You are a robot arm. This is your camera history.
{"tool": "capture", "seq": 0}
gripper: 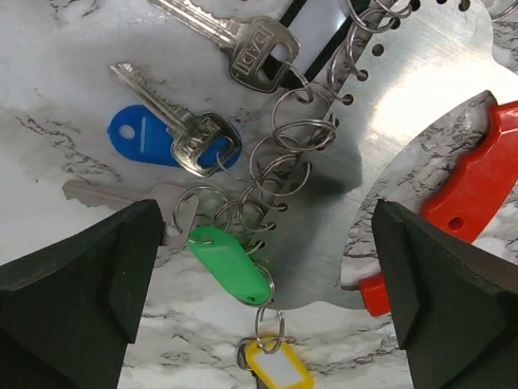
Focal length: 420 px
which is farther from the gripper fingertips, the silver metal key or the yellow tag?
the yellow tag
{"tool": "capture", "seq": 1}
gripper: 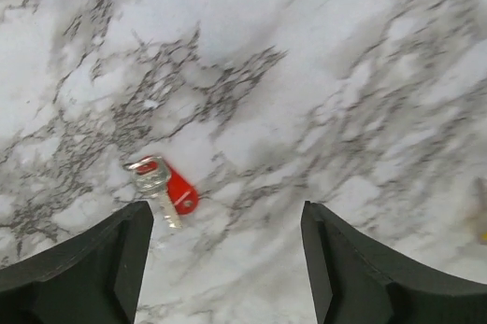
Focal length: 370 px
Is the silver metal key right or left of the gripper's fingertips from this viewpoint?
left
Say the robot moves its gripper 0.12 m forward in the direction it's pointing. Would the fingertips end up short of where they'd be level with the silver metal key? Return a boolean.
false
